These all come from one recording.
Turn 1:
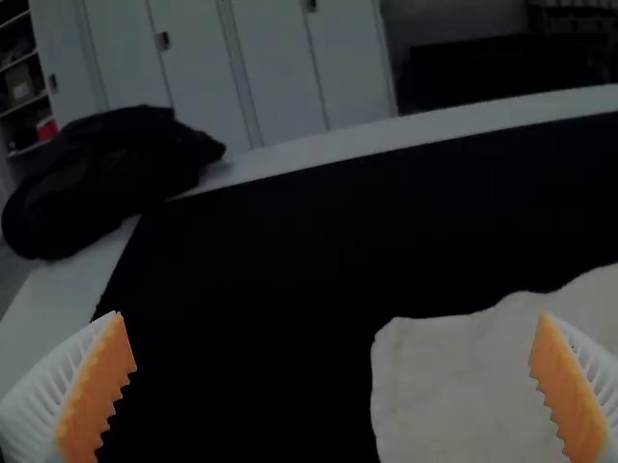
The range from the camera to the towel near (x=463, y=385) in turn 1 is 0.370 metres.
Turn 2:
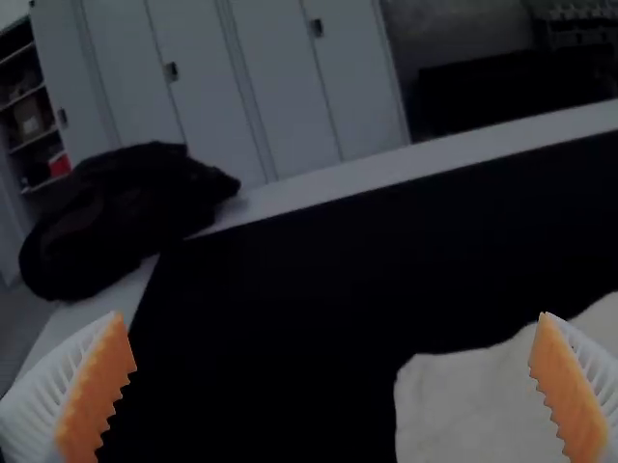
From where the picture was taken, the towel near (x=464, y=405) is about 0.389 metres away.
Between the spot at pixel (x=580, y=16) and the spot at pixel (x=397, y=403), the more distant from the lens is the spot at pixel (x=580, y=16).
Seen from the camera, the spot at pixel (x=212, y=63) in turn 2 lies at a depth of 3.162 metres.
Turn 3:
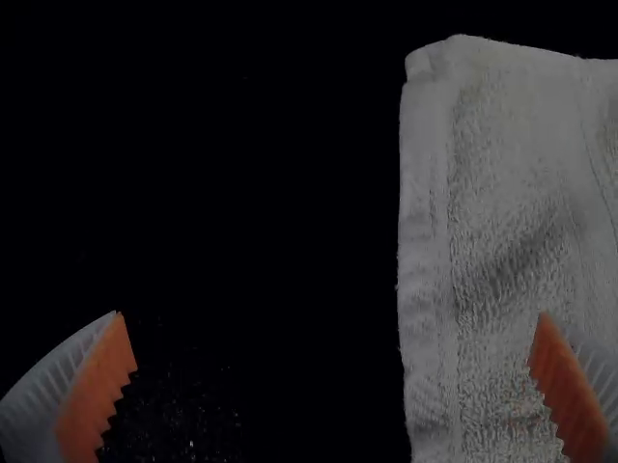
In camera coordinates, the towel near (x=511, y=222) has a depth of 0.181 metres.
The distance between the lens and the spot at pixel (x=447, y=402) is 0.165 metres.
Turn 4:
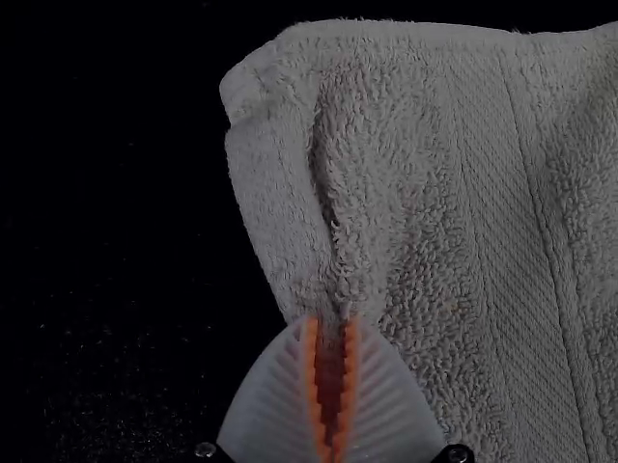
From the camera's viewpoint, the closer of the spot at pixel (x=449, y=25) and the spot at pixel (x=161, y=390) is the spot at pixel (x=161, y=390).
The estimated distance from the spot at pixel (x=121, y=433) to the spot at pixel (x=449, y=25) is 0.138 metres.
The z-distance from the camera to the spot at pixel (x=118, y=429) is 0.109 metres.
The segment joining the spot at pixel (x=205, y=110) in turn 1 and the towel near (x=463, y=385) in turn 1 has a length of 3.246 metres.
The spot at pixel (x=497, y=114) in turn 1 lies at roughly 1.019 metres from the camera.
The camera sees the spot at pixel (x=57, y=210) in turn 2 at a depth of 0.855 metres.
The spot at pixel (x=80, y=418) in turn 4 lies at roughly 0.109 metres from the camera.
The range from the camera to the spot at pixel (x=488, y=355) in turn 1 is 0.393 metres.
